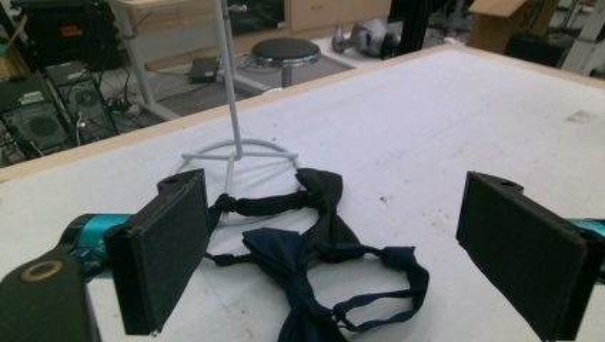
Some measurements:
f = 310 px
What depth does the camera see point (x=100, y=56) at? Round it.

about 226 centimetres

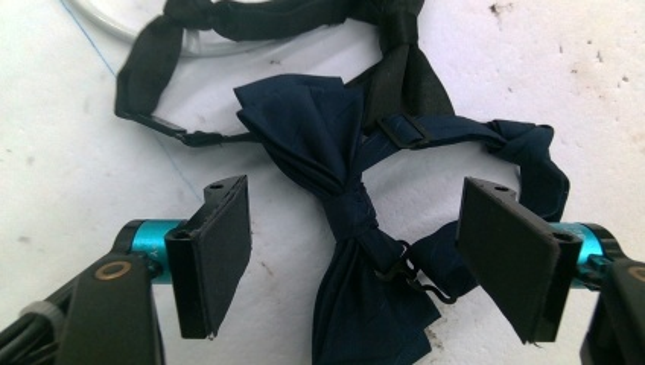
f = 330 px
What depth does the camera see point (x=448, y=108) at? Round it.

about 14 centimetres

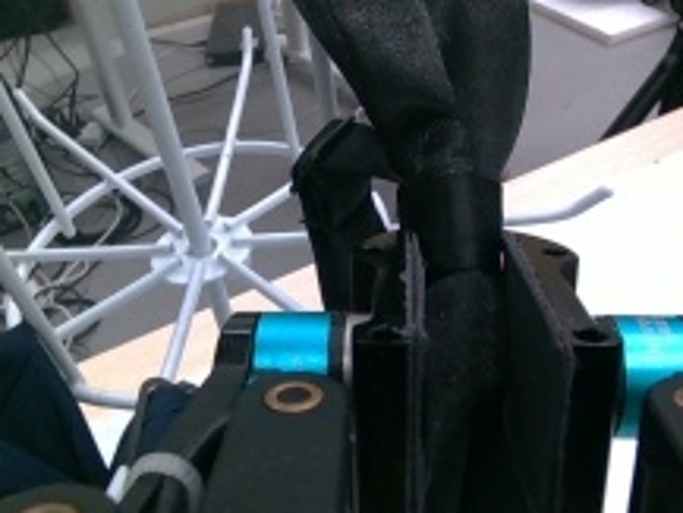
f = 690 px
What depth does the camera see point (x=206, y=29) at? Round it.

about 238 centimetres

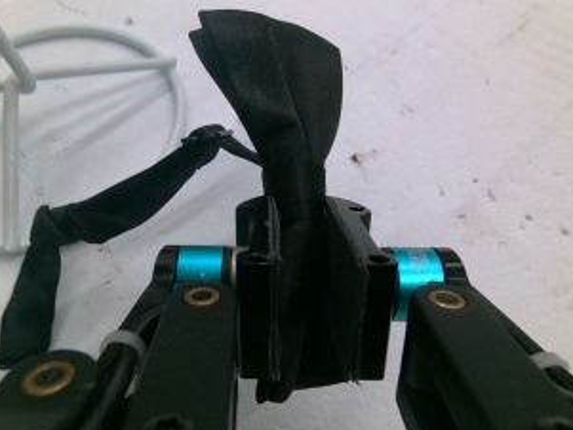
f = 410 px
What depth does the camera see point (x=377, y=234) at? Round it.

about 17 centimetres

